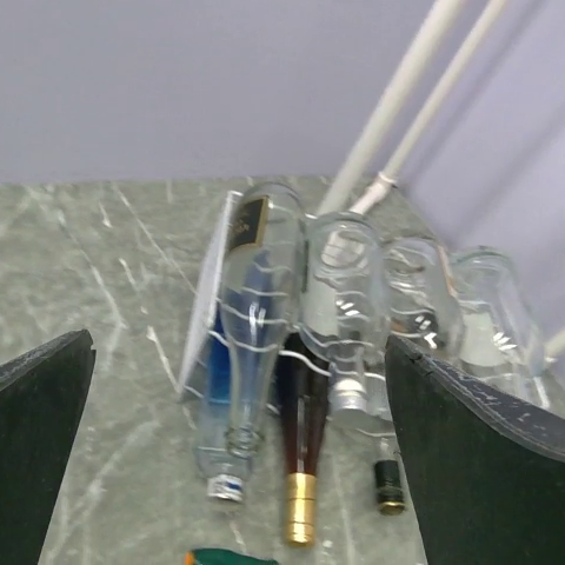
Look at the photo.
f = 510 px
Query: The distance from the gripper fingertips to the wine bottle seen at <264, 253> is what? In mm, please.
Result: Around 337 mm to the wine bottle seen at <264, 253>.
